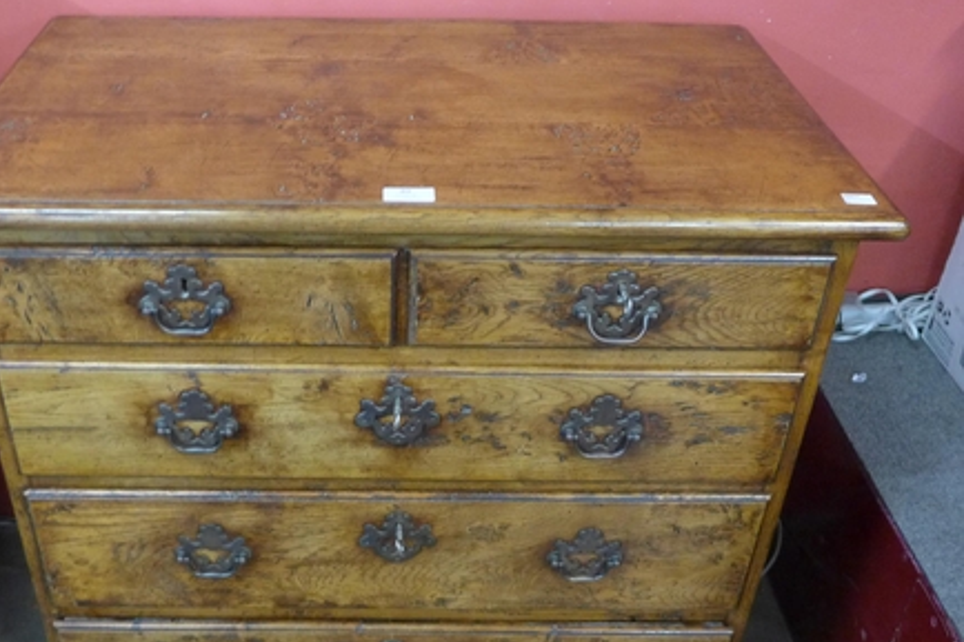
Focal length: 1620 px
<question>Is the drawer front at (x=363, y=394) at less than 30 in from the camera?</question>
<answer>nope</answer>
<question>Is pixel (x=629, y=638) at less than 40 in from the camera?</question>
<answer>nope</answer>
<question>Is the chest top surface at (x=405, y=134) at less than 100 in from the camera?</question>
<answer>yep</answer>
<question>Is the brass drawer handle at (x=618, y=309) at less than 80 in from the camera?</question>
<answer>yep</answer>
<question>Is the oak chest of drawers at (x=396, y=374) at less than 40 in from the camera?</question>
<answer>nope</answer>
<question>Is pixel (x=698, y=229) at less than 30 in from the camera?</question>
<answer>nope</answer>
